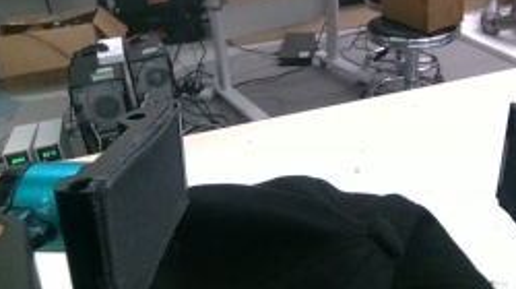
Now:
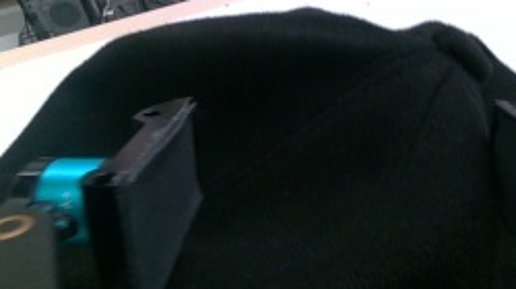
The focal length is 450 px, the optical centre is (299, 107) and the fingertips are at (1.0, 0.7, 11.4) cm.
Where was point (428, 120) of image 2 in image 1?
[350, 287]
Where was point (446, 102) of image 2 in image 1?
[362, 275]
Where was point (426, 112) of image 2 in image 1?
[350, 281]
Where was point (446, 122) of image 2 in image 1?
out of view
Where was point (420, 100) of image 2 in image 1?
[348, 271]
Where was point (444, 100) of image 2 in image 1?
[362, 274]
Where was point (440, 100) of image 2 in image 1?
[359, 274]
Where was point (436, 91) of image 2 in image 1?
[358, 268]
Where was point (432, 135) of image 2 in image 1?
out of view
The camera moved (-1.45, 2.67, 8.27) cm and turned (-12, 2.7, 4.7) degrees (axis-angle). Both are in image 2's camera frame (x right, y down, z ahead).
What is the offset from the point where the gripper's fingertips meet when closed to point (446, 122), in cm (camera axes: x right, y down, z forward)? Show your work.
In image 1: out of view, so can't triangulate
Depth ≈ 13.3 cm
Right of the camera = (x - centre x) × depth / focal length = (446 - 299) × 13.3 / 450 = 4.3 cm
Down from the camera = (y - centre y) × depth / focal length = (122 - 107) × 13.3 / 450 = 0.4 cm
From the fingertips = (right, down, depth) - fingertips = (4.3, 0.4, 13.3) - (1.0, 0.7, 11.4) = (3.3, -0.3, 1.9) cm
Between the fingers? no
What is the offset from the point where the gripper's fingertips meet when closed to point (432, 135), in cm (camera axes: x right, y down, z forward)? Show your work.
In image 1: out of view, so can't triangulate
Depth ≈ 13.8 cm
Right of the camera = (x - centre x) × depth / focal length = (432 - 299) × 13.8 / 450 = 4.1 cm
Down from the camera = (y - centre y) × depth / focal length = (135 - 107) × 13.8 / 450 = 0.9 cm
From the fingertips = (right, down, depth) - fingertips = (4.1, 0.9, 13.8) - (1.0, 0.7, 11.4) = (3.1, 0.2, 2.4) cm
Between the fingers? no
